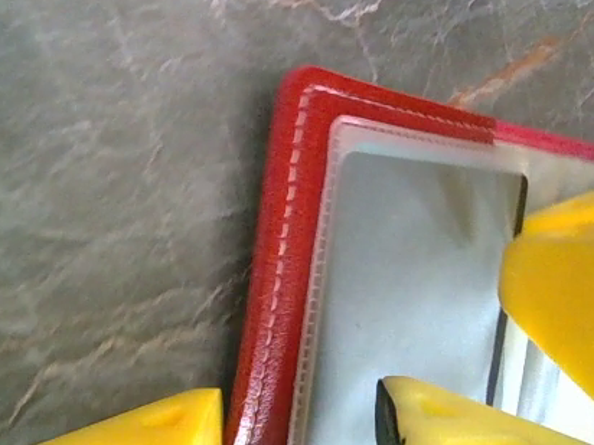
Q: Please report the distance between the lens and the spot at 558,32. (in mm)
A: ~133 millimetres
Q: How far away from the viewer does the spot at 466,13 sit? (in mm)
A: ~115 millimetres
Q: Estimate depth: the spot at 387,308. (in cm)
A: ~11.0 centimetres
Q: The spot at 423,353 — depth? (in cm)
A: ~11.8 centimetres
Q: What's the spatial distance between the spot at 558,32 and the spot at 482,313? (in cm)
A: ~7.0 centimetres
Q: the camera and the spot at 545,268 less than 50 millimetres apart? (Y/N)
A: N
